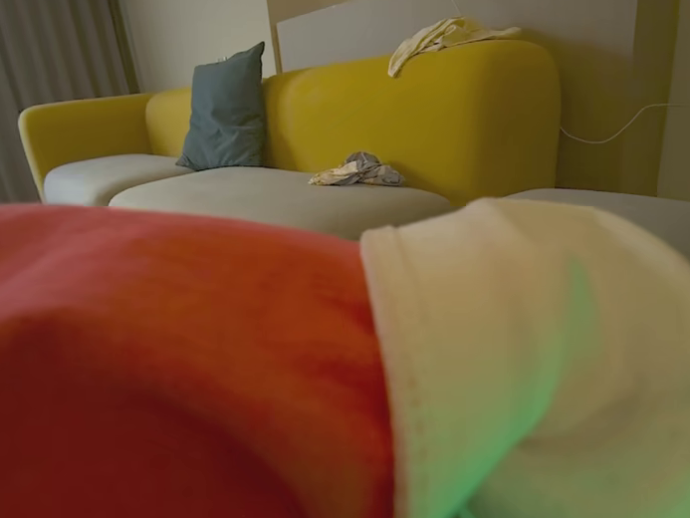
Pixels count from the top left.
Question: how far is it the point at [102, 116] to the blue-grey cushion seen at [224, 107]
A: 2ft
B: 4ft
Answer: B: 4ft

Question: The blue-grey cushion seen at [224, 107] or the point at [102, 116]: which one is nearer the camera?
A: the point at [102, 116]
B: the blue-grey cushion seen at [224, 107]
Answer: B: the blue-grey cushion seen at [224, 107]

Question: How far off is the point at [602, 32] from whoever took this picture?
A: 4ft
B: 6ft
Answer: A: 4ft

Question: Depth estimate for the point at [184, 111], please.
A: 3ft
B: 1ft
C: 7ft
D: 2ft
Answer: C: 7ft

Question: What is the distance between the camera and the point at [313, 193]?
A: 4ft
B: 1ft
C: 2ft
Answer: A: 4ft

Question: Tell me if the point at [287, 33] is beyond 2.5ft from the camera.
A: No
B: Yes
Answer: B: Yes

Question: Quick one: depth of the point at [51, 12]?
A: 7ft
B: 10ft
Answer: B: 10ft

